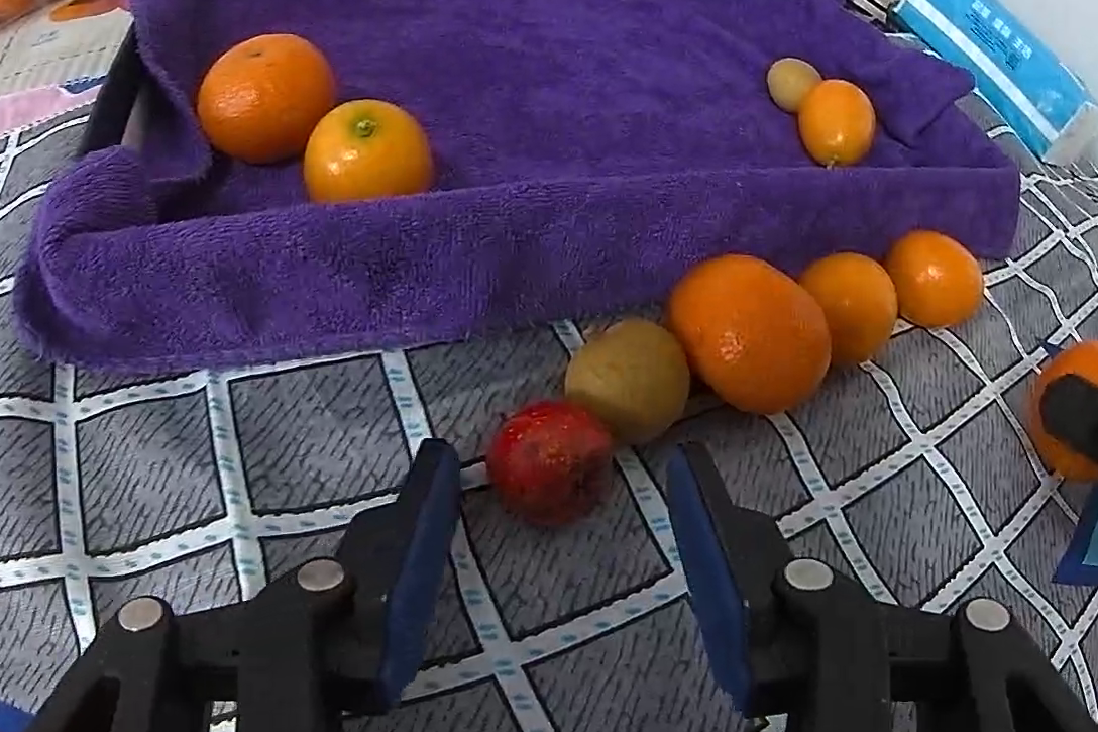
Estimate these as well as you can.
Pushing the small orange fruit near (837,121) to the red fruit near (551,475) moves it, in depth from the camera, closer
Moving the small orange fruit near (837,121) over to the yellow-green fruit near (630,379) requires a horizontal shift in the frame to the left.
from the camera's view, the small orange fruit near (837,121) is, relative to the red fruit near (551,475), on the right.
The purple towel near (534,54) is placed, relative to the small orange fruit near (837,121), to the left in this shot.
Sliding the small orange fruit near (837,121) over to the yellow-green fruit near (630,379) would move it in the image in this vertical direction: down.
